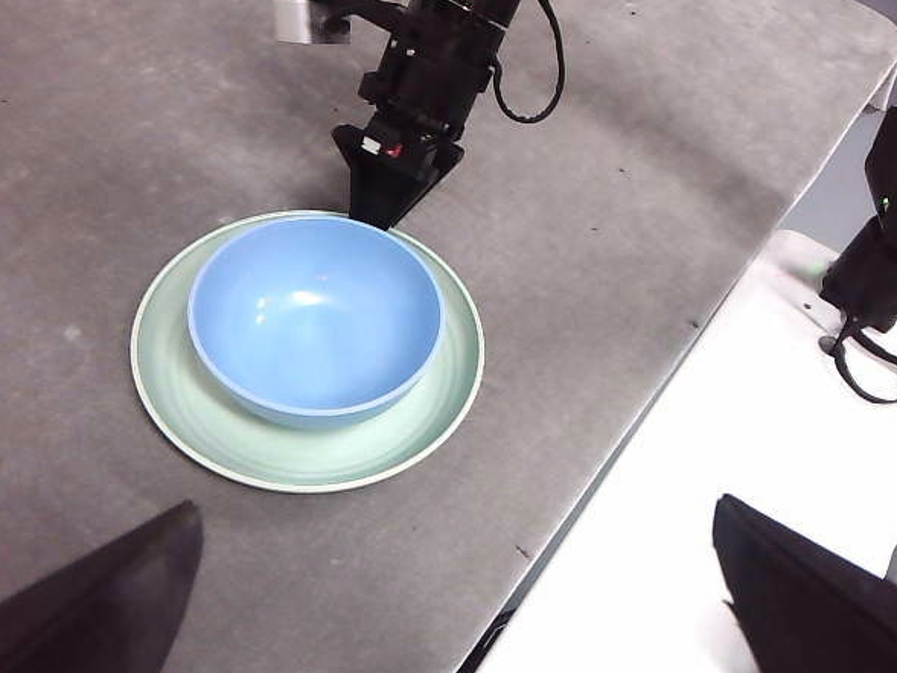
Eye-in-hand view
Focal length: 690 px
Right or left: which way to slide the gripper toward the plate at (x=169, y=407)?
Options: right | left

left

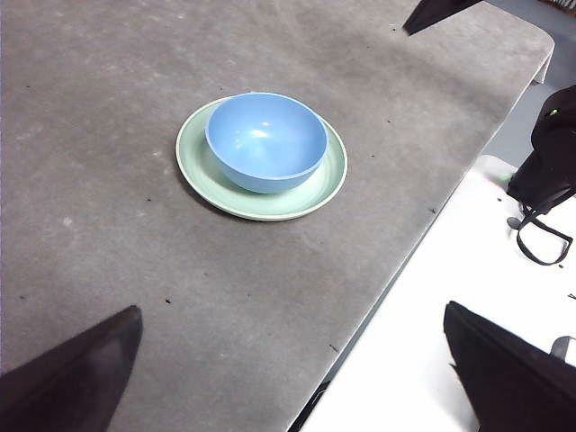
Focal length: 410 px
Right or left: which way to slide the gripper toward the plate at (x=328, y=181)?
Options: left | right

right

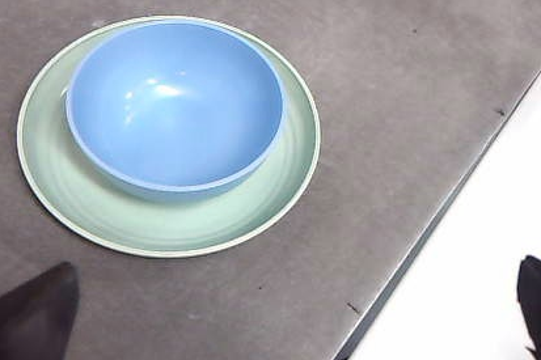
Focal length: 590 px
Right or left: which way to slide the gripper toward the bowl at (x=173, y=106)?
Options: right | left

left

